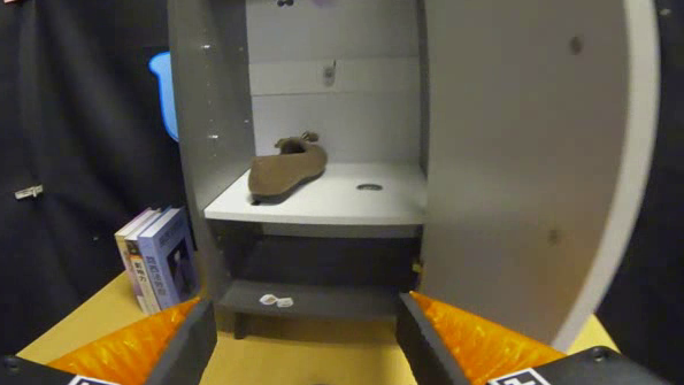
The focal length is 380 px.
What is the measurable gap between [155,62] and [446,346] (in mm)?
959

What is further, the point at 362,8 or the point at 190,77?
the point at 362,8

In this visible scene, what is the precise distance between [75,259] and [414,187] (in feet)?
3.483

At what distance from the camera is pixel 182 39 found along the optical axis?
0.422 metres

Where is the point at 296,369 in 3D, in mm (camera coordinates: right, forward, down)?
(-72, 594, 361)

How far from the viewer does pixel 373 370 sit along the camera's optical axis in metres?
0.588

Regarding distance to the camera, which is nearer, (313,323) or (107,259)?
(313,323)

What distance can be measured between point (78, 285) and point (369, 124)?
1.103 meters

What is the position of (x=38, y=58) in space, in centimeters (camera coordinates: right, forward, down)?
(-85.8, 74.4, -40.6)

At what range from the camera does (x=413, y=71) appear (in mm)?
692

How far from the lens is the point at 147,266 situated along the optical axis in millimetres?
633

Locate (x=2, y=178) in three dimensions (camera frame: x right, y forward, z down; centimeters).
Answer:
(-94.6, 74.5, 0.0)

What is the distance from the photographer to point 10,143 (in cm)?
75.9

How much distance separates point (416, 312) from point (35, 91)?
3.782 ft

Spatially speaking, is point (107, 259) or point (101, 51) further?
point (107, 259)

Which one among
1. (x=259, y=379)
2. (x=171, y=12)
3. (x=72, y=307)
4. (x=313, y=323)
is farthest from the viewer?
(x=72, y=307)

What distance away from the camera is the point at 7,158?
75.4 centimetres

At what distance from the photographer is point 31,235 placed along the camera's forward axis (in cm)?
85.6

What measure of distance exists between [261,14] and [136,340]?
2.381 feet

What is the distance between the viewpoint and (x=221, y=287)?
611mm

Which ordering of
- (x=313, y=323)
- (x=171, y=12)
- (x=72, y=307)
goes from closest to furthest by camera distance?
(x=171, y=12) < (x=313, y=323) < (x=72, y=307)

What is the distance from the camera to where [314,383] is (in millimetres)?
561

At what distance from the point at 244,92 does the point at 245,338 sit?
1.796ft
